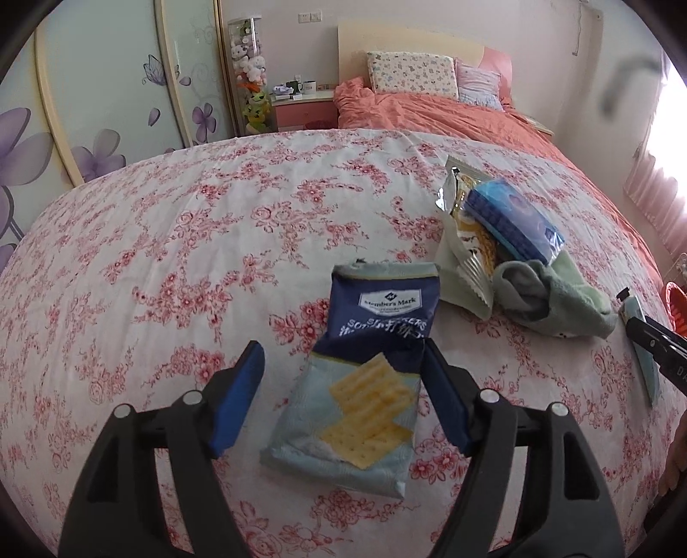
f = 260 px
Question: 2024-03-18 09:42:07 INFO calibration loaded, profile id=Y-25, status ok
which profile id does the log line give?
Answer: the profile id is Y-25.

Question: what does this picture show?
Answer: it shows a gripper over a flowery fabric-covered surface with snack packets and a cloth on it, in a bedroom.

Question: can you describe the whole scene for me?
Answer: a gripper with two dark fingers is reaching over a surface covered in white fabric with a red floral print, with a blue snack packet between the fingers. a few more packets and a crumpled grey-green cloth lie to the right. behind it there's a bedroom with a coral-pink bed, some pillows, a small nightstand and sliding doors with purple flowers on them.

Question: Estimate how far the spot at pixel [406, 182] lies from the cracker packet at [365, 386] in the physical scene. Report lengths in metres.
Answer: 0.202

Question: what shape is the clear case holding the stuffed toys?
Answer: tall and narrow, like a column

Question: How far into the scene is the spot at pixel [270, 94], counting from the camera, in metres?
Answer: 1.580

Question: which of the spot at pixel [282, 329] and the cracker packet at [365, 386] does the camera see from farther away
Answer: spot at pixel [282, 329]

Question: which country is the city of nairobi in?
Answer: nairobi is in kenya.

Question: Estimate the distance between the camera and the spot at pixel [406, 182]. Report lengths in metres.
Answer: 0.231

